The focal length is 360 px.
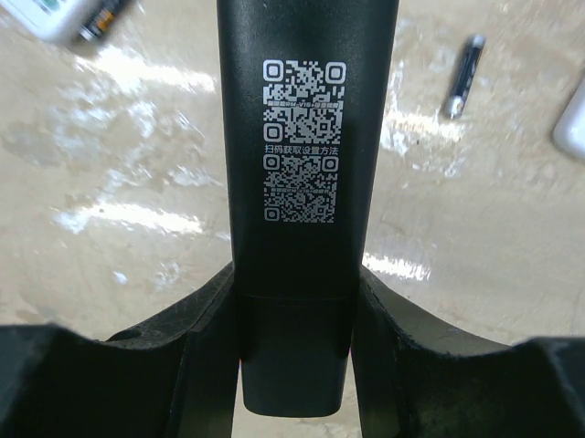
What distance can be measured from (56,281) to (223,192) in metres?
0.129

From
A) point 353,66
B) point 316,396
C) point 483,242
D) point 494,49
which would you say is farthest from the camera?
point 483,242

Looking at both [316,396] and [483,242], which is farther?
[483,242]

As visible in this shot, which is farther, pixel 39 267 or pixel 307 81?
pixel 39 267

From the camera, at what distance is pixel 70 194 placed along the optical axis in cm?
22.4

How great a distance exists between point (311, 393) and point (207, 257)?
0.409ft

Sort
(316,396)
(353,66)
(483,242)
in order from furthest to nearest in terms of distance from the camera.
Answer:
(483,242) > (316,396) > (353,66)

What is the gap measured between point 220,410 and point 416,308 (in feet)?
0.193

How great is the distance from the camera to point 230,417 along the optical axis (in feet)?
0.360

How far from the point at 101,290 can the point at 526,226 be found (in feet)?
0.900

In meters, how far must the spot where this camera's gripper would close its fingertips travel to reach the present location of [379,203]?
0.091

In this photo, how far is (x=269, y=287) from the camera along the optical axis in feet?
0.356

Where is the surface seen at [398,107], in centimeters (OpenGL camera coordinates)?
(5.7, 6.8, -20.8)

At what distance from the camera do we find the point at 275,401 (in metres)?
0.133

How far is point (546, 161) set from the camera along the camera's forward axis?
211mm

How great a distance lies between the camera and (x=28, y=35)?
20.6cm

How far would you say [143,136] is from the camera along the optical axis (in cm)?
21.5

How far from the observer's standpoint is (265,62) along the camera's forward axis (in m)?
0.083

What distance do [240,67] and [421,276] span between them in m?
0.184

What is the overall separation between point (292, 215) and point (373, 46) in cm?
4.6

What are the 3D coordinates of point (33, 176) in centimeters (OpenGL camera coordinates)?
(-16.7, 3.0, -22.3)

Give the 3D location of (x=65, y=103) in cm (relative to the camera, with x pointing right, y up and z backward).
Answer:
(-14.0, 7.3, -21.3)

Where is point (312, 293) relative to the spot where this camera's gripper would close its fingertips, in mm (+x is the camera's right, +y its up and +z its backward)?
(5, -3, 40)

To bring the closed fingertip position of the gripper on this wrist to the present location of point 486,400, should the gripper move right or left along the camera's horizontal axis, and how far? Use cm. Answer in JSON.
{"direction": "right", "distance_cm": 2.5}

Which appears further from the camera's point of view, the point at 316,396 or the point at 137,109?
the point at 137,109

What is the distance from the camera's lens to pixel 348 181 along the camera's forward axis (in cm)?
9.4

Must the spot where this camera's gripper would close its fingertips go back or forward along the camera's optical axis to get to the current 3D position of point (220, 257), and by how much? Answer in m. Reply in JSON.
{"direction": "forward", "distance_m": 0.080}
